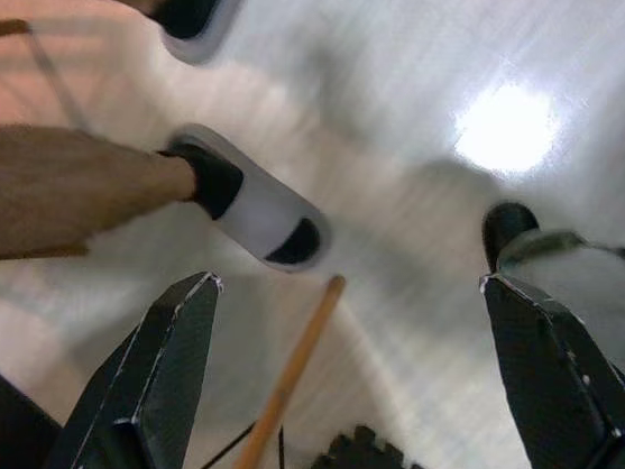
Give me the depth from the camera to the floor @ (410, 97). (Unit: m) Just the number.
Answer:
0.585
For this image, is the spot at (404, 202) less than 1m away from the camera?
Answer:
Yes.
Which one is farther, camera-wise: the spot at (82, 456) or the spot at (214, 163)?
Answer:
spot at (214, 163)
